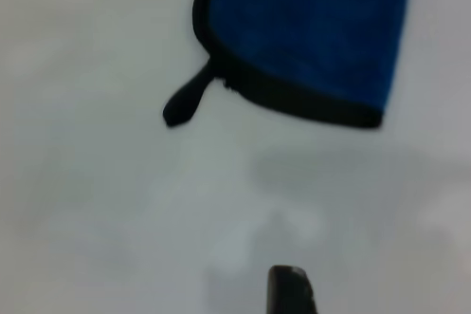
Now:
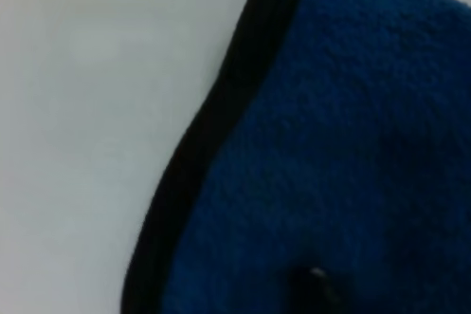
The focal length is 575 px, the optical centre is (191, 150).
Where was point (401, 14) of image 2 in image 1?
out of view
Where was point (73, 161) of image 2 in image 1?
out of view
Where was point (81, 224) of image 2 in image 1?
out of view
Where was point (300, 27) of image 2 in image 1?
out of view
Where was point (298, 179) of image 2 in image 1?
out of view
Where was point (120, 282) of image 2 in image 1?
[184, 17]
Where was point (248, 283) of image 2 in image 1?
[233, 3]
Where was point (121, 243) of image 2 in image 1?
[182, 2]
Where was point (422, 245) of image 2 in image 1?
out of view
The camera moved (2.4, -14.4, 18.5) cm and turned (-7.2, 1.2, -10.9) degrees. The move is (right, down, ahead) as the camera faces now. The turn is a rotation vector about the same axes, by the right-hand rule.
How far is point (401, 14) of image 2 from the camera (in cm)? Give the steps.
In image 1: out of view, so can't triangulate
Depth ≈ 12.1 cm
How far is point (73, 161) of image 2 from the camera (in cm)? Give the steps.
In image 1: out of view, so can't triangulate
Depth ≈ 12.6 cm
